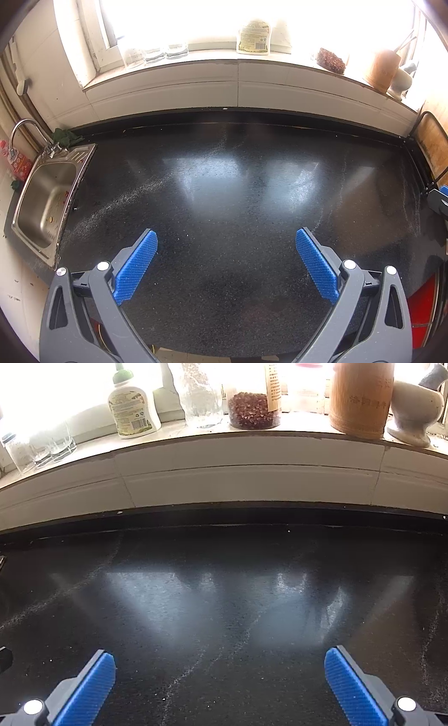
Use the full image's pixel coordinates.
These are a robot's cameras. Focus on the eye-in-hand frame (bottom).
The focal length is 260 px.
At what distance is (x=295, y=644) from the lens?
1.022ft

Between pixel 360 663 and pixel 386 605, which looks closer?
pixel 360 663

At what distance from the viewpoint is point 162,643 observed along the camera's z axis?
0.33 metres

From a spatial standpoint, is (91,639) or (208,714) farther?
(91,639)

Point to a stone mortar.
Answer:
(417,408)

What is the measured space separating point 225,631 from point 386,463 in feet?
1.21

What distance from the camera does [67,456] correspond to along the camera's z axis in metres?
0.43

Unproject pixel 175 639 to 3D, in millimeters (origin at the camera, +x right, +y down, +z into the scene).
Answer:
(-66, 130, 336)

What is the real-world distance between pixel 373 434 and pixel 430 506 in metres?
0.21

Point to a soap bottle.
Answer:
(133, 408)

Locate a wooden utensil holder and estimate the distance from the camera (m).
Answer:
(362,394), 0.280 m

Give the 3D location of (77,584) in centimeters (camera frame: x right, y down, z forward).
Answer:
(-27.5, 6.9, 43.0)

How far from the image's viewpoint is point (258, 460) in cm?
39.8

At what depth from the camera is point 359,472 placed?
0.38 metres

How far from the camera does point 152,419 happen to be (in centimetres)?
40.0

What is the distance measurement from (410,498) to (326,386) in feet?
0.82

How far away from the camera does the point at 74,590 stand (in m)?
0.42

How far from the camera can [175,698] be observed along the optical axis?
0.911 feet

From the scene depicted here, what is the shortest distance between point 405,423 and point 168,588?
47.3 centimetres

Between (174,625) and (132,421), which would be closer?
(174,625)
